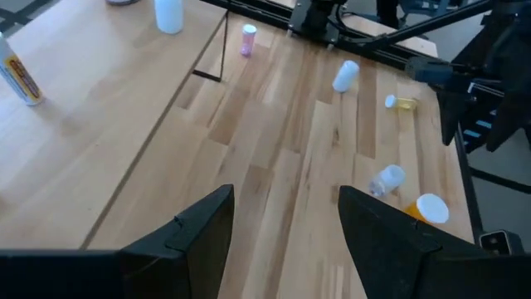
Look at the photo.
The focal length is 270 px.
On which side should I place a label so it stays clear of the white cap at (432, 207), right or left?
Left
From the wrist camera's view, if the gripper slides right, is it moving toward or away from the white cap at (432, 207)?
Toward
